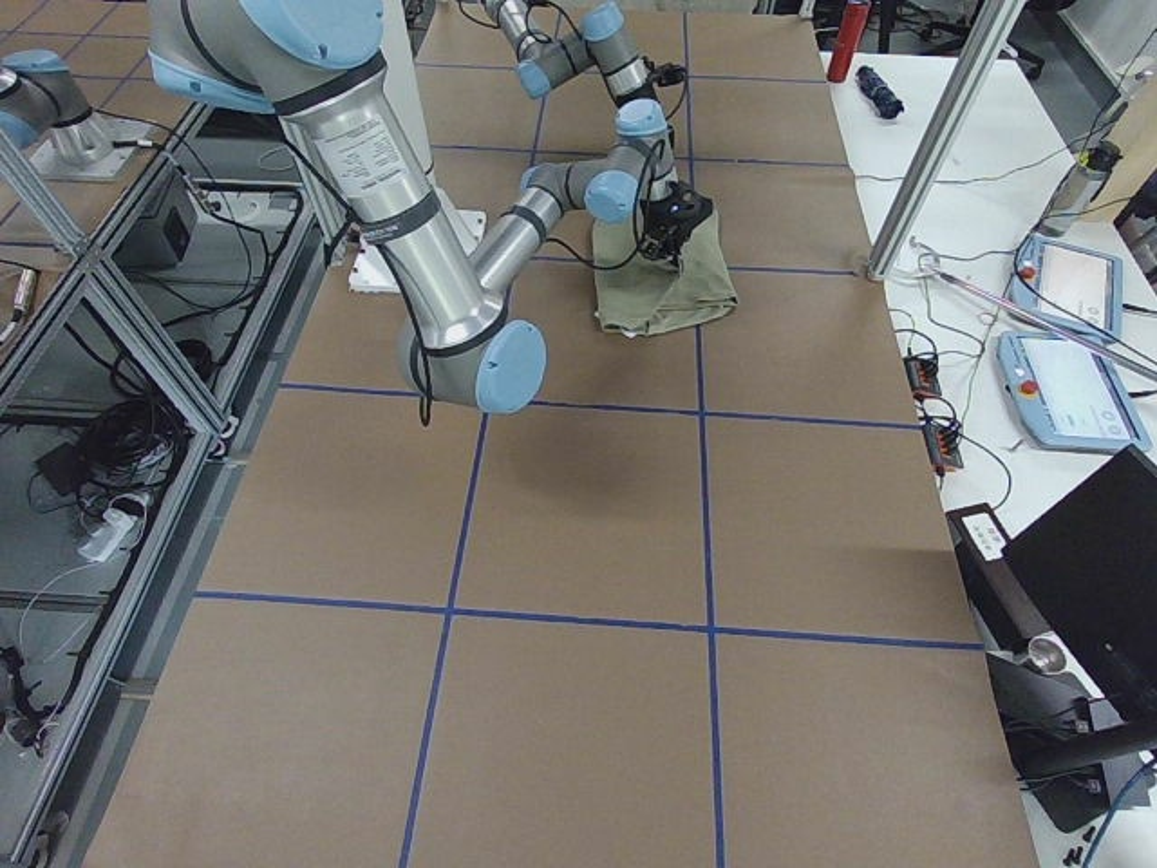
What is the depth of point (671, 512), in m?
1.118
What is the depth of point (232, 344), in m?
2.290
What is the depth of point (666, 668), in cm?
97.4
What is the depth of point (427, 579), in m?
1.052
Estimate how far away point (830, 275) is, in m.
1.451
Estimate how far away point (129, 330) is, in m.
1.706
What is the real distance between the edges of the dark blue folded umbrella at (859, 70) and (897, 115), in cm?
24.2
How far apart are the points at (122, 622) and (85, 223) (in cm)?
100.1
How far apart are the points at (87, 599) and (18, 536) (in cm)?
32.2
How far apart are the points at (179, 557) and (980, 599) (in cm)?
205.4
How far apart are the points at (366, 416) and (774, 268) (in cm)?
91.4
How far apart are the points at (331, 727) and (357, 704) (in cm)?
4.2
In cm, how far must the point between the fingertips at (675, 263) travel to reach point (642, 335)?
15.4
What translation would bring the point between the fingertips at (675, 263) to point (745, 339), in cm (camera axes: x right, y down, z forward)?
14.8, 14.3, 4.1
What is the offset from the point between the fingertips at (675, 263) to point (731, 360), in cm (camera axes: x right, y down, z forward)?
11.1, 19.0, 0.5
